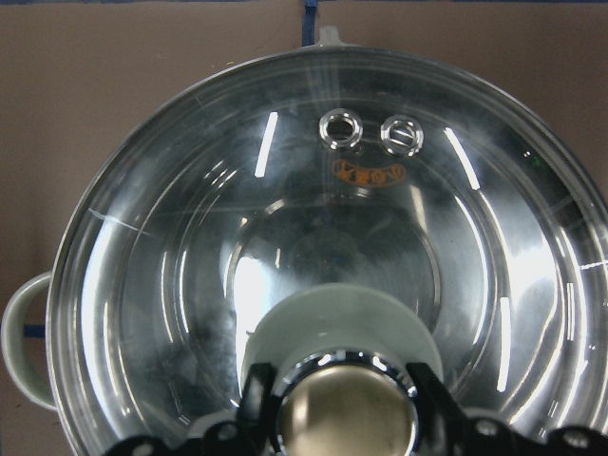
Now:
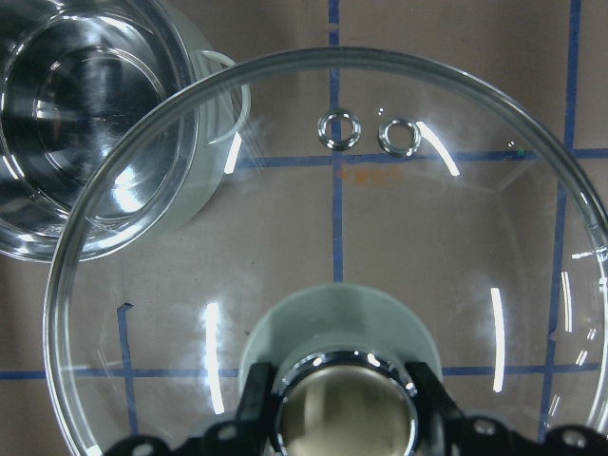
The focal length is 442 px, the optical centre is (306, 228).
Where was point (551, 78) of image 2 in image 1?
out of view
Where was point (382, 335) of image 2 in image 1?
moved
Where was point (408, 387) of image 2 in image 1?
moved
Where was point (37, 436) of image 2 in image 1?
out of view
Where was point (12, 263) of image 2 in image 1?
out of view
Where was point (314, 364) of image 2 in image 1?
moved
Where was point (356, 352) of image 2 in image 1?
moved
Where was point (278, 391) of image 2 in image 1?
moved
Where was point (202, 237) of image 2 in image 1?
hidden
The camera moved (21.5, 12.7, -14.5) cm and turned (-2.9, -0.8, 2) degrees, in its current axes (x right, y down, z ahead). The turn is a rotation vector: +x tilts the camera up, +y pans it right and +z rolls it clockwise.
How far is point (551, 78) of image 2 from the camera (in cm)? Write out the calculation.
In image 1: out of view, so can't triangulate
Estimated depth ≈ 43.8 cm
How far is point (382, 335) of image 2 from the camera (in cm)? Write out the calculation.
In image 1: it moved, so can't triangulate
Estimated depth ≈ 14.5 cm
